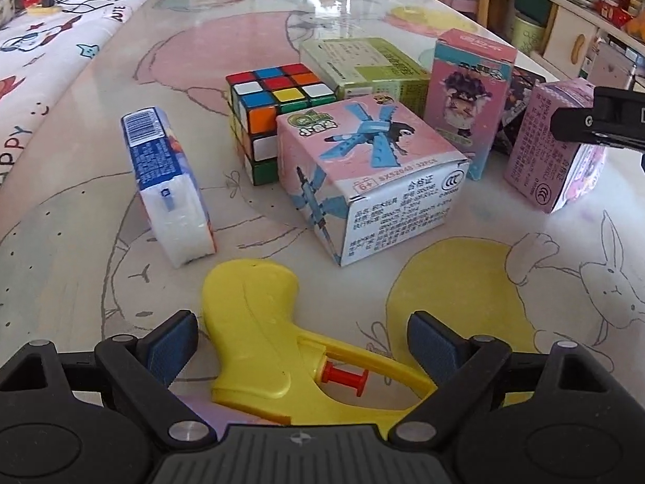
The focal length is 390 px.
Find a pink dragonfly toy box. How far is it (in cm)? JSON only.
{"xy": [368, 176], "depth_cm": 15.2}
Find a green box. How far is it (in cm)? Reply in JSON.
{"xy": [368, 67], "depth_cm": 22.7}
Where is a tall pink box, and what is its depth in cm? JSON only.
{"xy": [470, 93], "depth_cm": 19.2}
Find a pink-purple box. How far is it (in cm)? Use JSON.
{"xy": [551, 145], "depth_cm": 18.5}
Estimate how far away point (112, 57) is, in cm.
39.6
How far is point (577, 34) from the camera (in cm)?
114.0
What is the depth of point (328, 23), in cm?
46.2
